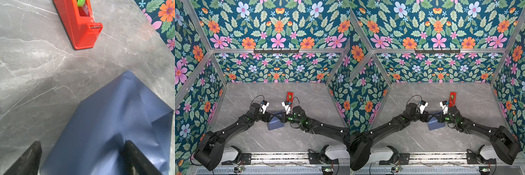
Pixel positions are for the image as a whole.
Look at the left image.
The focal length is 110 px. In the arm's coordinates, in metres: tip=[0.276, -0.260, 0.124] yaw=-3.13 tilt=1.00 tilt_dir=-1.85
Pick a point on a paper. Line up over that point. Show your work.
Paper: at (103, 117)
Going straight down, the gripper lands at: (82, 148)
Gap right in the picture ≈ 0.018 m
Gap up in the picture ≈ 0.024 m
Picture right, in the arm's axes = (cos(yaw), sin(yaw)) = (cos(-3.13), sin(-3.13)) = (-1.000, -0.012)
Picture up, in the arm's axes = (-sin(yaw), cos(yaw)) = (0.012, -1.000)
Move = gap right × picture right + gap up × picture up = 0.018 × (-1.000, -0.012) + 0.024 × (0.012, -1.000) = (-0.018, -0.024) m
Goal = tip + move = (0.276, -0.260) + (-0.018, -0.024) = (0.258, -0.284) m
Distance to move = √((-0.018)² + (-0.024)²) = 0.030 m
Already lined up (within 0.02 m)? 0.030 ≥ 0.02, so no
